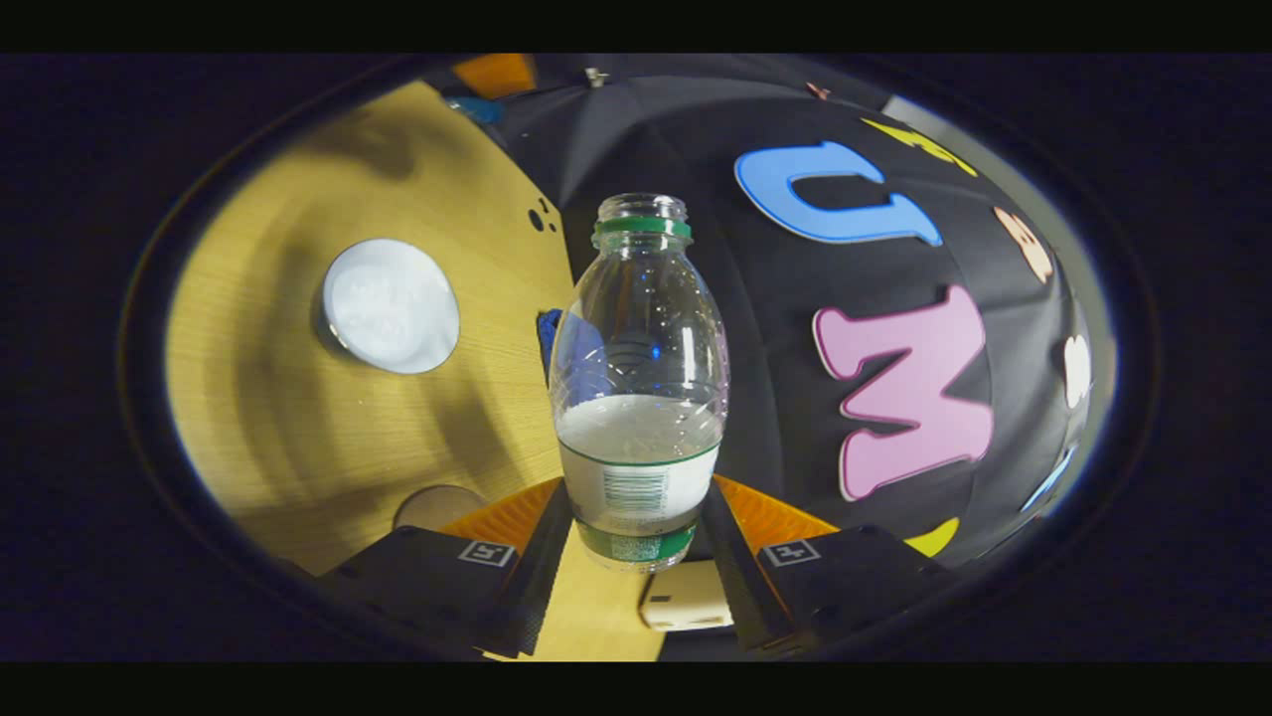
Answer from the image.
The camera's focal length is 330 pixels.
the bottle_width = 5.9cm
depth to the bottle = 9.7cm
